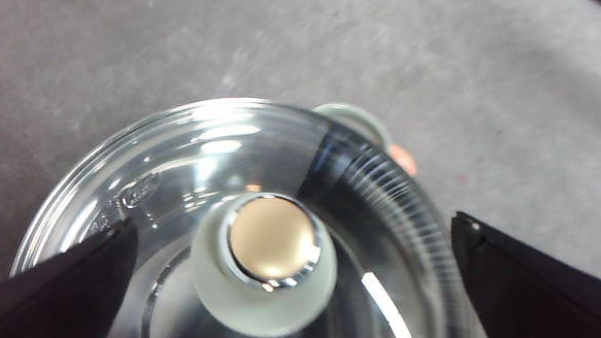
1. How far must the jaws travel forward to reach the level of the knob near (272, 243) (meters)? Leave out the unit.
0.064
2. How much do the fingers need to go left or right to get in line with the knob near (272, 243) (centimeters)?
left: 1.0
